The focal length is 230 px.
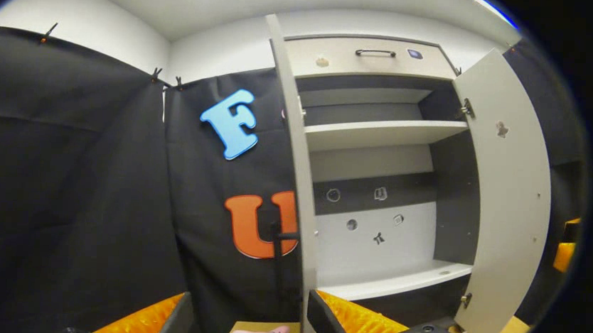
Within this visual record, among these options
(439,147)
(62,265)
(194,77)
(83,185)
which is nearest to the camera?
(62,265)

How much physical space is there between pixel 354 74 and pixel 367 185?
0.402 metres

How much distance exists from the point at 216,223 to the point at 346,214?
1.633 ft

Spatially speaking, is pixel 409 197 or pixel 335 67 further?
pixel 409 197

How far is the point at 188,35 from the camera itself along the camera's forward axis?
4.714 ft

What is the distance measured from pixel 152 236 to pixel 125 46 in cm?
134.6

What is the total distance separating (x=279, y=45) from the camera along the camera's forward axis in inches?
18.62

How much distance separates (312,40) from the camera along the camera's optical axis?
501mm

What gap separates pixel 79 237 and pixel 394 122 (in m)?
0.887

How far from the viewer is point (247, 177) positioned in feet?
2.860

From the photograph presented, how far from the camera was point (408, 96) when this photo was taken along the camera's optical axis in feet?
2.183

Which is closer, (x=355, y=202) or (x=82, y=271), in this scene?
(x=82, y=271)

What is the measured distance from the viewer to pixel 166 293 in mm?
621

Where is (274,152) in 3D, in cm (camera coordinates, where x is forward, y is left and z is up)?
(90.0, 8.4, 6.5)

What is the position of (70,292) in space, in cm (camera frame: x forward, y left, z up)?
(28.4, 60.0, -37.1)

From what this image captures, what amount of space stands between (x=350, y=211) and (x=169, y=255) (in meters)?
0.697

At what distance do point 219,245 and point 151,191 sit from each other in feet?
1.188

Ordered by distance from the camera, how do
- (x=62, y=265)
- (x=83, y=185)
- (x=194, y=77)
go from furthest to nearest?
(x=194, y=77) > (x=83, y=185) > (x=62, y=265)

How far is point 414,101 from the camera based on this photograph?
722mm

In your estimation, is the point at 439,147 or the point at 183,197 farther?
the point at 183,197

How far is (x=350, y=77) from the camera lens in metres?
0.507

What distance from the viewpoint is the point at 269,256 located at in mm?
818

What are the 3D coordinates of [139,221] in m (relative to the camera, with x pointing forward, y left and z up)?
(0.620, 0.534, -0.203)
